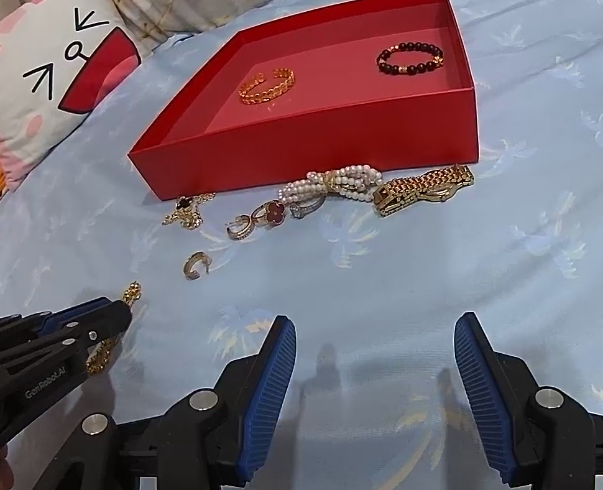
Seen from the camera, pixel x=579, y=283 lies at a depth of 134mm.
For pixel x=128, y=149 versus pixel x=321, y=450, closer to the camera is pixel x=321, y=450.
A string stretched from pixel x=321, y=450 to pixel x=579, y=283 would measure 130mm.
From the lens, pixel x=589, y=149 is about 178mm away.
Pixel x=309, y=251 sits 207mm from the camera.
